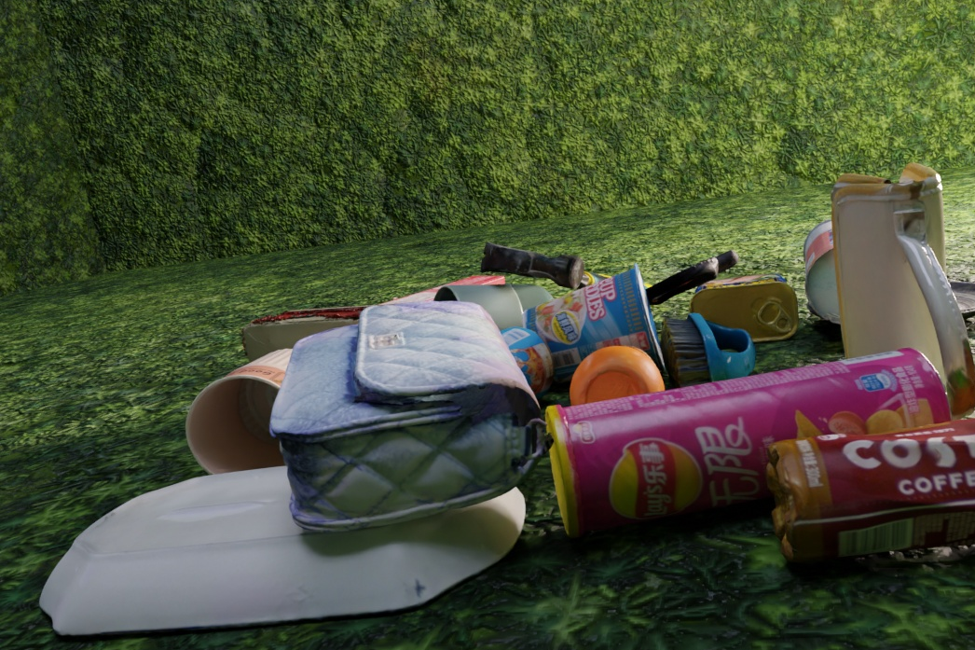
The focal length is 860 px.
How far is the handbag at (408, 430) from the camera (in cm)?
49.5
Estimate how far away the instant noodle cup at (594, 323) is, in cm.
75.7
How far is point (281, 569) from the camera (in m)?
0.47
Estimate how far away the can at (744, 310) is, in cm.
84.9
